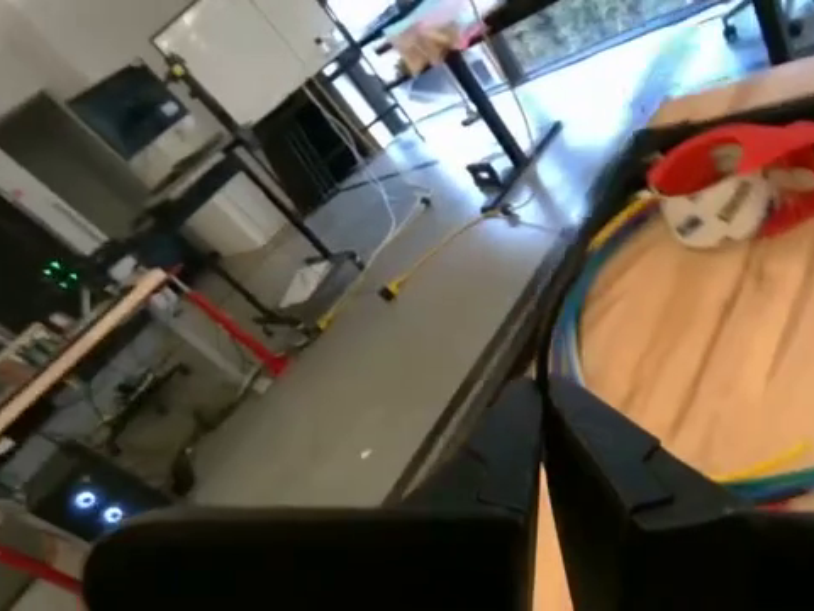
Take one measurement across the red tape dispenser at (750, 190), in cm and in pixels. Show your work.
True span ≈ 8.9 cm
Endpoints: (733, 125), (762, 236)
Span in pixels = √((762 − 733)² + (236 − 125)²) = 115 px
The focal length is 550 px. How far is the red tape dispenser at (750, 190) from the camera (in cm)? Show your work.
Depth = focal length × true span ÷ span in pixels = 550 × 8.9 ÷ 115 = 42.6 cm
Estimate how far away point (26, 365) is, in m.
2.559
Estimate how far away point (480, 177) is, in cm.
322.0
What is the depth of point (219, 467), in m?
2.605
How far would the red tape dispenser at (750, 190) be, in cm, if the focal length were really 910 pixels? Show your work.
Depth = focal length × true span ÷ span in pixels = 910 × 8.9 ÷ 115 = 70.4 cm
